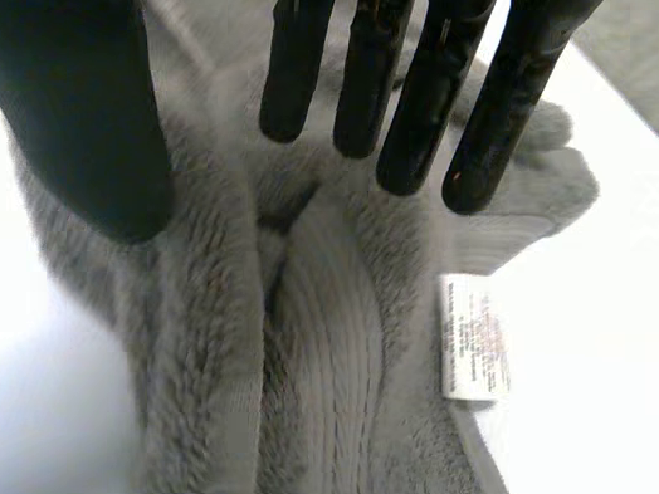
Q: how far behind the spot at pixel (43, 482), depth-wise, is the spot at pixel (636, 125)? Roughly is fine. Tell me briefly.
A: About 332 millimeters.
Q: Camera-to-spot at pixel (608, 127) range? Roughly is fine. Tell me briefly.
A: The spot at pixel (608, 127) sits about 546 millimeters away.
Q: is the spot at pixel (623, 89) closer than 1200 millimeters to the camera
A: yes
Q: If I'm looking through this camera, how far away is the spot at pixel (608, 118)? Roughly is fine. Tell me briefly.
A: The spot at pixel (608, 118) sits about 559 millimeters away.
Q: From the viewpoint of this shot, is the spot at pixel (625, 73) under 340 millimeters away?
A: no
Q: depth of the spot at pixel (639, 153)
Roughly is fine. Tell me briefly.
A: Around 545 millimeters.
